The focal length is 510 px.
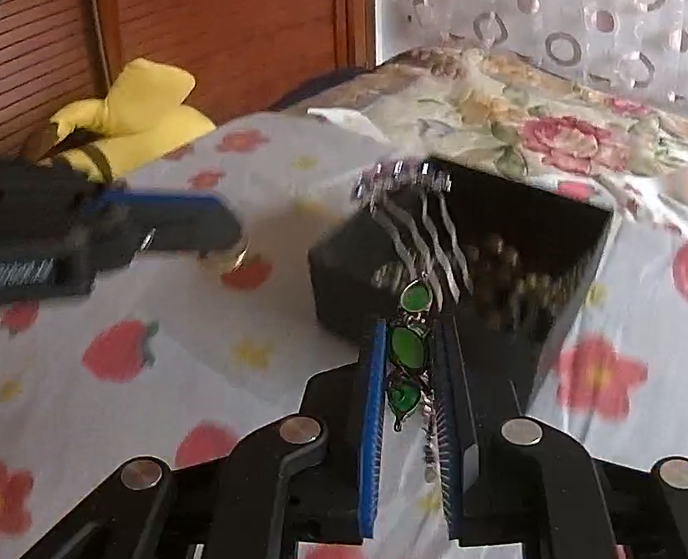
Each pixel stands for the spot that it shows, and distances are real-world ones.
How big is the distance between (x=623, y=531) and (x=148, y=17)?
102.9 cm

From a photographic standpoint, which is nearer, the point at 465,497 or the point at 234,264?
the point at 465,497

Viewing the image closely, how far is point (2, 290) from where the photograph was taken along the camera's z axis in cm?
11.4

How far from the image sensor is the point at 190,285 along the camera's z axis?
1.101 feet

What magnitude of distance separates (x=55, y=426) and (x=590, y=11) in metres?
2.088

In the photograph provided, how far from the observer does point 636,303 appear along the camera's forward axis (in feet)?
0.940

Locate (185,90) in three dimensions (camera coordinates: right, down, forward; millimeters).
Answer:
(-252, -281, 725)

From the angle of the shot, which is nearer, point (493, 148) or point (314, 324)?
point (314, 324)

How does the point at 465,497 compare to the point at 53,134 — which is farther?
the point at 53,134

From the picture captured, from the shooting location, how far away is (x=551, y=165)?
3.038 feet

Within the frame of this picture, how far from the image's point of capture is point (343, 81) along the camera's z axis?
125.9 centimetres

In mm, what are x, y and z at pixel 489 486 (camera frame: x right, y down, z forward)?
(21, 33, 73)

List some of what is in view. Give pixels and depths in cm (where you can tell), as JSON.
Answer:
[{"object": "box", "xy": [571, 260]}, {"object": "green-stone pendant", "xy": [410, 352], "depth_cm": 11.7}]

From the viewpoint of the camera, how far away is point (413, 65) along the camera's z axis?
51.29 inches

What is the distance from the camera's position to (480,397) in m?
0.090

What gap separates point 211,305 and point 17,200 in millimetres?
163

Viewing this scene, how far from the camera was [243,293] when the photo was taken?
0.326 metres

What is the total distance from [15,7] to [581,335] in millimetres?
924
